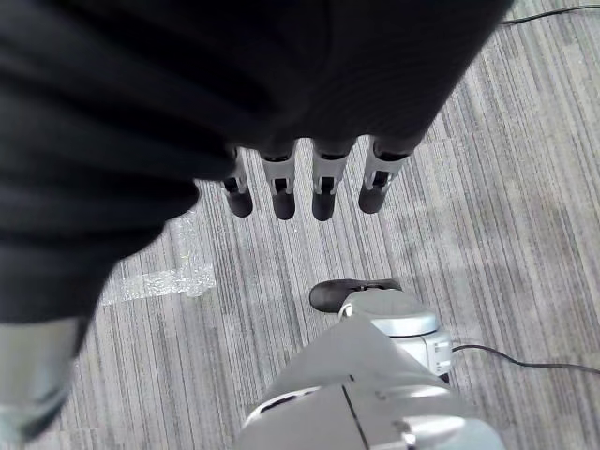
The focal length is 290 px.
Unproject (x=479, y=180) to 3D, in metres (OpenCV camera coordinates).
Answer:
(0.376, -0.115, 0.576)

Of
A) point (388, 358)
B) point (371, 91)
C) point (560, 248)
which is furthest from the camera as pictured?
point (560, 248)

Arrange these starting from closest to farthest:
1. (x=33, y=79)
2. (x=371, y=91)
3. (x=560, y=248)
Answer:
(x=33, y=79)
(x=371, y=91)
(x=560, y=248)

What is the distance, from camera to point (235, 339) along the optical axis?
0.62m

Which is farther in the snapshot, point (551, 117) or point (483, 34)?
point (551, 117)

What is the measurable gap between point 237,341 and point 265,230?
242 mm

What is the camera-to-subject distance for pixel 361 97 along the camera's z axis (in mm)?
77

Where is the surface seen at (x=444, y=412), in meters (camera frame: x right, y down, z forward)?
(0.067, 0.072, 0.124)

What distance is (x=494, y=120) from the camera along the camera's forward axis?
0.58 metres

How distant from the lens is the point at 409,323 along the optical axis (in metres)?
0.31

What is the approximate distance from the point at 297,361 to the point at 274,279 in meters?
0.43

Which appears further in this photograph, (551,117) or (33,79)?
(551,117)

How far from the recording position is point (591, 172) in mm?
545

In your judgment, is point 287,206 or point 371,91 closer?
point 371,91

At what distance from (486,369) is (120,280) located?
0.77 metres

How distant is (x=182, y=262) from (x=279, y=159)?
549mm

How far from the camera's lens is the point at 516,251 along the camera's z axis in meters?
0.56

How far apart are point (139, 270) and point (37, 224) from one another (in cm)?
64.8

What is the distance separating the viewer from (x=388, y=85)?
0.07 metres

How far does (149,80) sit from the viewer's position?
0.05 meters

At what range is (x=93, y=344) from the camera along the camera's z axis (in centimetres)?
66.7

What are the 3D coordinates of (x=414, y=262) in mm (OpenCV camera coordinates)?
(253, 44, 580)

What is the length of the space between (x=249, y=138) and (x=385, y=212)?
55.6 cm
